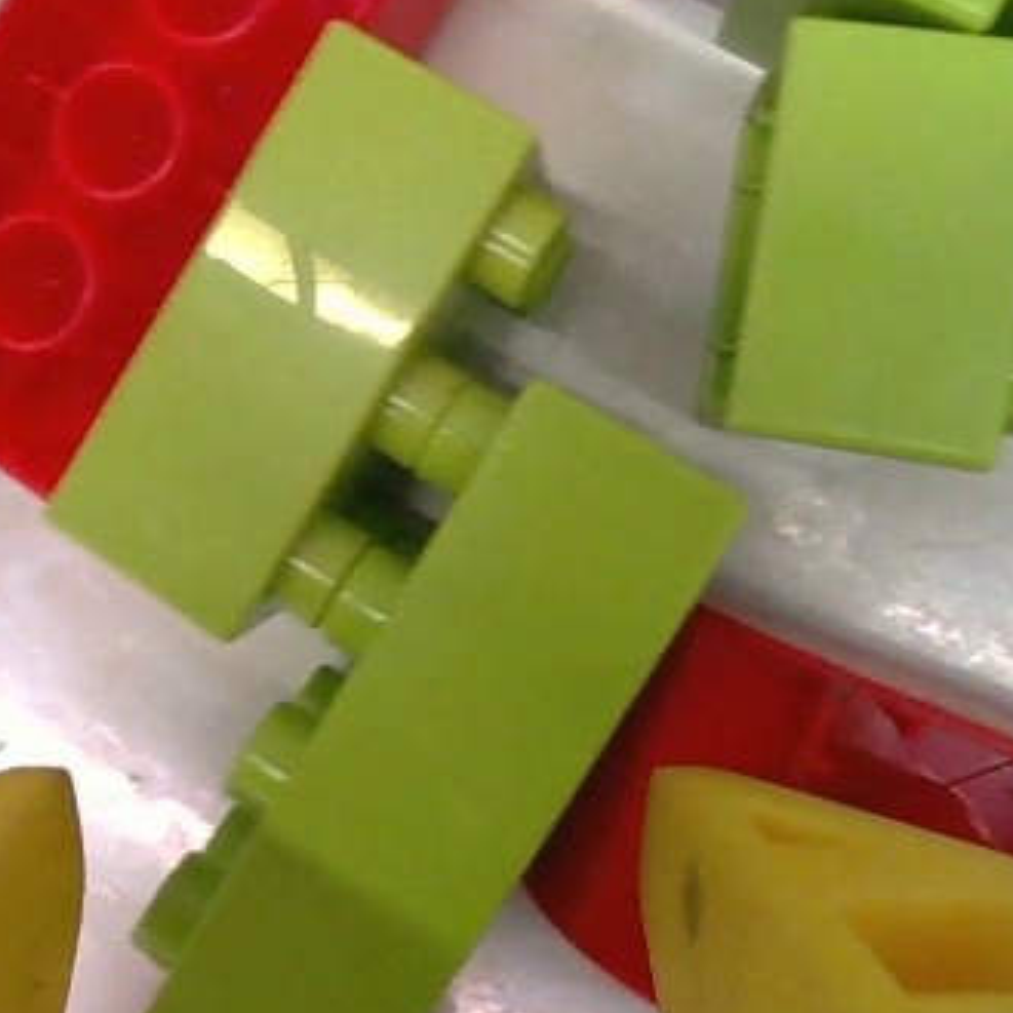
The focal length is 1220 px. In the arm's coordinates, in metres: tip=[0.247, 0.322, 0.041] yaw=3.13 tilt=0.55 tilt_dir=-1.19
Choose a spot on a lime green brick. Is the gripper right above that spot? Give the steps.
Lime green brick: pixel (447, 697)
Going straight down, the gripper lands at: (370, 816)
Gap right in the picture ≈ 0.007 m
Gap up in the picture ≈ 0.010 m
Picture right, in the arm's axes = (cos(yaw), sin(yaw)) = (cos(3.13), sin(3.13)) = (-1.000, 0.012)
Picture up, in the arm's axes = (-sin(yaw), cos(yaw)) = (-0.012, -1.000)
Move = gap right * picture right + gap up * picture up = 0.007 * (-1.000, 0.012) + 0.010 * (-0.012, -1.000) = (-0.007, -0.010) m
Goal = tip + move = (0.247, 0.322) + (-0.007, -0.010) = (0.240, 0.312) m
Distance to move = sqrt((-0.007)^2 + (-0.010)^2) = 0.012 m
Lined up (within 0.02 m)? 0.012 < 0.02, so yes
